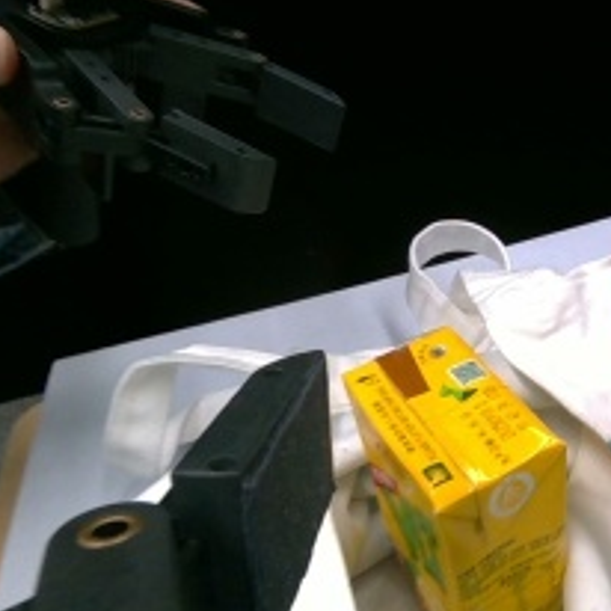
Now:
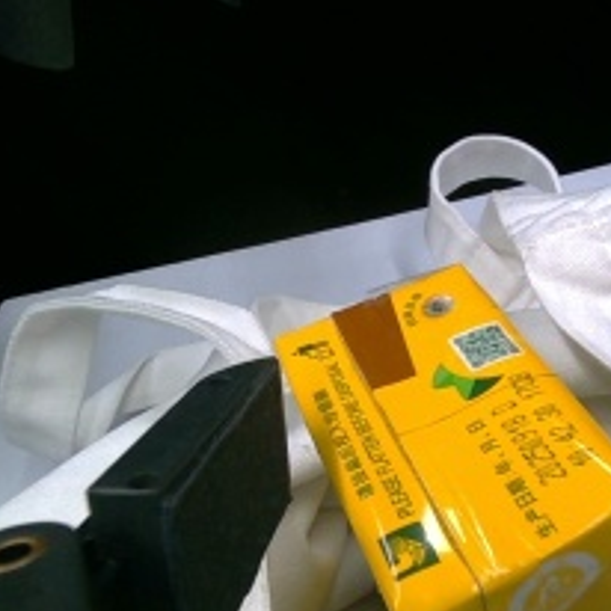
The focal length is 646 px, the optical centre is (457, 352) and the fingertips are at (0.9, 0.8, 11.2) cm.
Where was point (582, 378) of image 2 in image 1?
[529, 396]
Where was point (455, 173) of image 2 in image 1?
[427, 249]
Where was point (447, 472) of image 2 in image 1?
[452, 438]
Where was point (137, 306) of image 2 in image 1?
[219, 360]
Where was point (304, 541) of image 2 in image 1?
[346, 515]
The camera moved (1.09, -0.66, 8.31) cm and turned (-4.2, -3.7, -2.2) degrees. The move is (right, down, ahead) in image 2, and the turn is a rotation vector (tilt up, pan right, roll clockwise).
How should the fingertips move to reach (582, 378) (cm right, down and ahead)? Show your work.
Match in image 1: (529, 396)
Lens distortion: small
Without the rotation = (529, 396) rotated by (4.2, 3.7, 2.2) degrees = (571, 352)
Shift in y = 352 - 378 = -26 px
Pixels from centre = 352 - 352 = 0 px
Depth = (focal length × move down - pixels from centre × move ahead) / shift = (646 × (-0.66) - 0 × 8.31) / (-26) = (-426.36 - 0) / (-26) = -426.36 / (-26) = 16.4 cm
Right of the camera = (x - centre x) × depth / focal length = (582 - 457) × 16.4 / 646 = 3.2 cm
Down from the camera = (y - centre y) × depth / focal length = (378 - 352) × 16.4 / 646 = 0.7 cm
From the fingertips = (right, down, depth) - fingertips = (3.2, 0.7, 16.4) - (0.9, 0.8, 11.2) = (2.3, -0.1, 5.2) cm
Is that point where the fingertips would close? no
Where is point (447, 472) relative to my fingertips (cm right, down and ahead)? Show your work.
Match in image 1: (452, 438)
Lens distortion: small
Without the rotation = (452, 438) rotated by (4.2, 3.7, 2.2) degrees = (491, 391)
Shift in y = 391 - 472 = -81 px
Pixels from centre = 391 - 352 = 39 px
Depth = (focal length × move down - pixels from centre × move ahead) / shift = (646 × (-0.66) - 39 × 8.31) / (-81) = (-426.36 - 324.09) / (-81) = -750.45 / (-81) = 9.3 cm
Right of the camera = (x - centre x) × depth / focal length = (447 - 457) × 9.3 / 646 = -0.1 cm
Down from the camera = (y - centre y) × depth / focal length = (472 - 352) × 9.3 / 646 = 1.7 cm
From the fingertips = (right, down, depth) - fingertips = (-0.1, 1.7, 9.3) - (0.9, 0.8, 11.2) = (-1.0, 0.9, -1.9) cm
Is that point where the fingertips would close? yes
